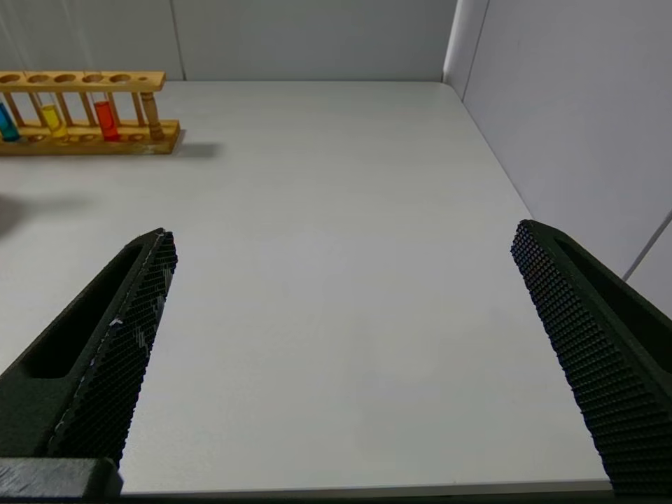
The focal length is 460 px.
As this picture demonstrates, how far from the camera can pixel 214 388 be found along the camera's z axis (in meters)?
0.31

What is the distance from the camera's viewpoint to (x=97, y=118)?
56.5 cm

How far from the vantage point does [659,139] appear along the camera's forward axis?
354 mm

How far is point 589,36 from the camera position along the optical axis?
1.429 feet

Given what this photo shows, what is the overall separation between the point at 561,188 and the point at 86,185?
50.7 cm

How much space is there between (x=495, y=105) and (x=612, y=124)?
0.782 ft

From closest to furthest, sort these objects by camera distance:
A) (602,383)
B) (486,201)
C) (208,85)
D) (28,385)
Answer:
(28,385) < (602,383) < (486,201) < (208,85)

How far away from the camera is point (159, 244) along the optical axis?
0.11 meters

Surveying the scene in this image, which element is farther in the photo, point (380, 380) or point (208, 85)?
point (208, 85)

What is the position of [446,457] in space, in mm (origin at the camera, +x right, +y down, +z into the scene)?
(71, 133, 296)

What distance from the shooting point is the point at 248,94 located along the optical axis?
2.376 feet

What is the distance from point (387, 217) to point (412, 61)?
411 millimetres

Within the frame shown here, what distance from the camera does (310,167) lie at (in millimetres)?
562

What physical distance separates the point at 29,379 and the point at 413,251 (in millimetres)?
400

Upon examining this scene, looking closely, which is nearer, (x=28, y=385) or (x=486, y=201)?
(x=28, y=385)

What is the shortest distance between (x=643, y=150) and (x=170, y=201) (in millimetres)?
436

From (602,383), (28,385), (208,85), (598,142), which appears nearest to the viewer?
(28,385)

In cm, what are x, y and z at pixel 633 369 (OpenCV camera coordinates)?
(5.3, 2.1, 8.3)

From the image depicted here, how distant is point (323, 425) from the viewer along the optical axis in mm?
301

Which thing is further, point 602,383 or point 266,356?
point 266,356

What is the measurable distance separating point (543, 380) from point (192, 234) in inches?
13.10

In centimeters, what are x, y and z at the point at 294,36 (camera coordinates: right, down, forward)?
(-6.8, -34.5, 73.1)

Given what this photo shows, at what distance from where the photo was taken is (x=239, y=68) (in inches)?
29.63
